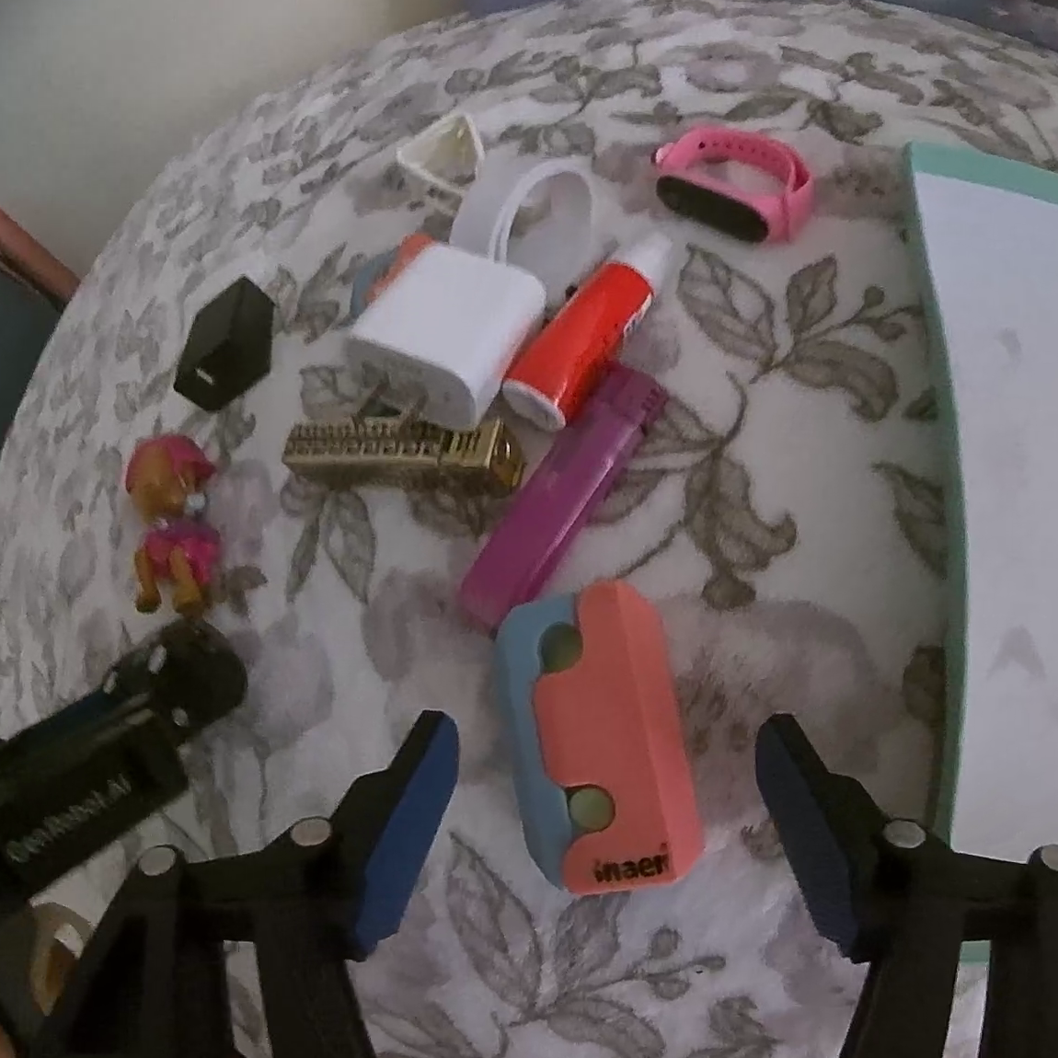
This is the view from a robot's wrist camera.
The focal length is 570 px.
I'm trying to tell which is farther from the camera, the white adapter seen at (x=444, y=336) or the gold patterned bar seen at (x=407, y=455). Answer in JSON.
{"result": "gold patterned bar"}

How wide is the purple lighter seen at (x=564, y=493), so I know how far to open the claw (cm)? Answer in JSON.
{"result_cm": 2.0}

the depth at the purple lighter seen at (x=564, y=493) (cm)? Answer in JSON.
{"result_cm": 14.8}

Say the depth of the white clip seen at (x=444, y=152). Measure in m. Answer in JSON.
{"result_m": 0.154}

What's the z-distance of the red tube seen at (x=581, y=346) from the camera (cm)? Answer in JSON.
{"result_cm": 14.4}

